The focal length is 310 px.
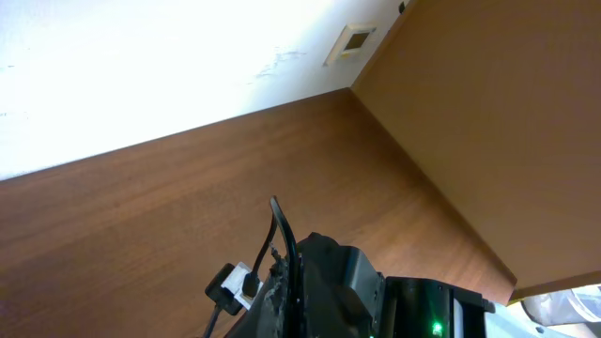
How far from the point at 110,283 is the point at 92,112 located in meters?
0.28

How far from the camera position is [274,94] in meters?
0.83

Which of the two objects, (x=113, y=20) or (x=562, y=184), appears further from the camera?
(x=562, y=184)

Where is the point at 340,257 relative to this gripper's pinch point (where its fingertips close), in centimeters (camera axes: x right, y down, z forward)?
(3.2, 3.7, 14.9)

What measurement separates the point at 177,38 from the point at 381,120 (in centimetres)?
74.0

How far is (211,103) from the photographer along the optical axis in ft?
2.26

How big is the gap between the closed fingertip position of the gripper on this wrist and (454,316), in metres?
0.22

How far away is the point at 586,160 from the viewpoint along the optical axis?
70.3cm

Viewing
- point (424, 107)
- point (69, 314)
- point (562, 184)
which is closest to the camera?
point (69, 314)

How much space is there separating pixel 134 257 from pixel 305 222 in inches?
13.77

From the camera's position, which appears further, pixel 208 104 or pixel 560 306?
pixel 560 306

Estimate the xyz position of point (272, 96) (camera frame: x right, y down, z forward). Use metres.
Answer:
(-0.078, -0.199, 0.828)

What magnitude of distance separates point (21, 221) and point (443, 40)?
3.322 feet

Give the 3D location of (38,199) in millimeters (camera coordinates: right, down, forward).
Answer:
(-444, 51, 511)

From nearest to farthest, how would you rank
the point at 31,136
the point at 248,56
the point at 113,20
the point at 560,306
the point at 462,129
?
the point at 113,20 < the point at 31,136 < the point at 248,56 < the point at 462,129 < the point at 560,306

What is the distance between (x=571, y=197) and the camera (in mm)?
746

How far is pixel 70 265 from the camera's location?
47.7cm

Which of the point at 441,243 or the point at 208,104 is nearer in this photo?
the point at 208,104

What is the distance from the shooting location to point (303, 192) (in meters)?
0.75

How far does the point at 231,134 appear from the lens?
2.490 ft

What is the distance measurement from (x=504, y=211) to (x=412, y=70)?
49.0 centimetres

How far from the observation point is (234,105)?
29.66 inches

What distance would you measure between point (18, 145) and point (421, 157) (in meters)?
0.98

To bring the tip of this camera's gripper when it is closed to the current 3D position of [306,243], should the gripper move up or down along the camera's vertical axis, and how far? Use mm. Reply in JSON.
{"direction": "down", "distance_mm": 33}

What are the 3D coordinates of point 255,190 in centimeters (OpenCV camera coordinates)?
(-10.4, 4.7, 69.9)

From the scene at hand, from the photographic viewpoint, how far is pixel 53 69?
1.350 ft

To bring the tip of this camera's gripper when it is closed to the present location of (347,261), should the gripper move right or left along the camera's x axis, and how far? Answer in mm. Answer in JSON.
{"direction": "right", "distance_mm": 37}
